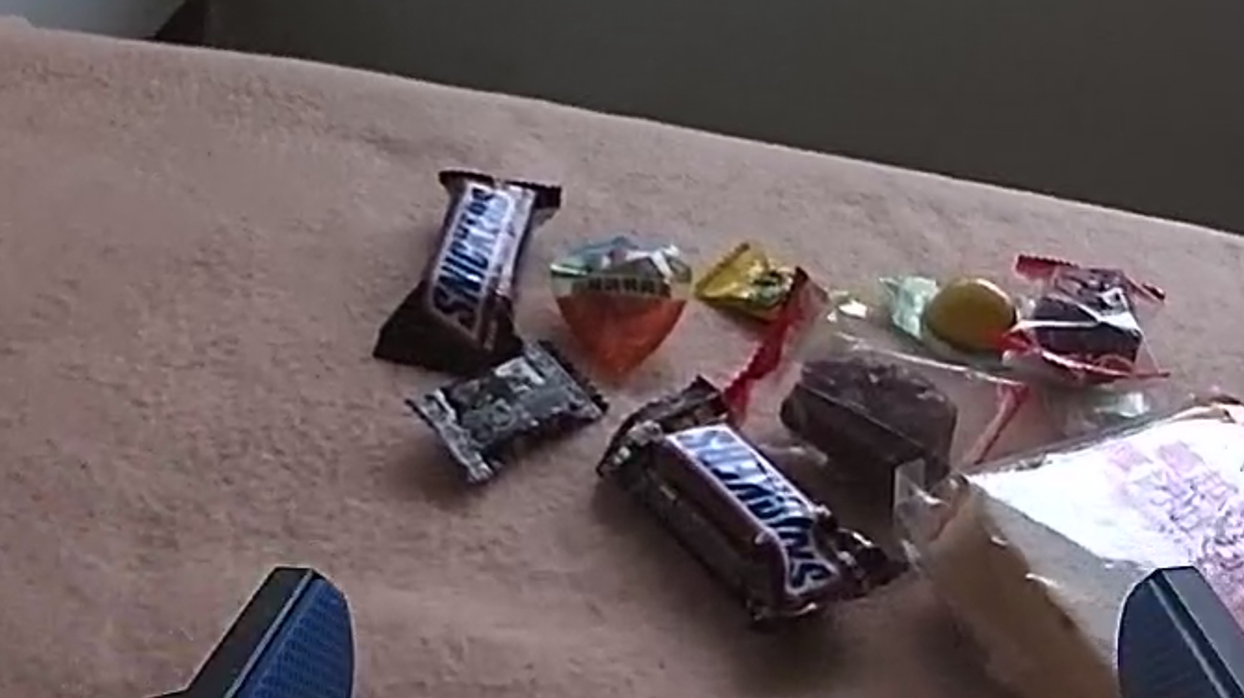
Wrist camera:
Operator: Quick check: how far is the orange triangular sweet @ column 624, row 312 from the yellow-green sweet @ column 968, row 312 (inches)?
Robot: 4.5
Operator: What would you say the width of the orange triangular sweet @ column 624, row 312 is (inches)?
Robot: 1.6
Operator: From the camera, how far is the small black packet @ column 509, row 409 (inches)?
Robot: 11.4
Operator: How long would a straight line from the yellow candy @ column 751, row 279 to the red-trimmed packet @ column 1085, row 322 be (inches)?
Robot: 4.2
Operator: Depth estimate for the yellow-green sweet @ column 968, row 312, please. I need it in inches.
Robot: 14.4
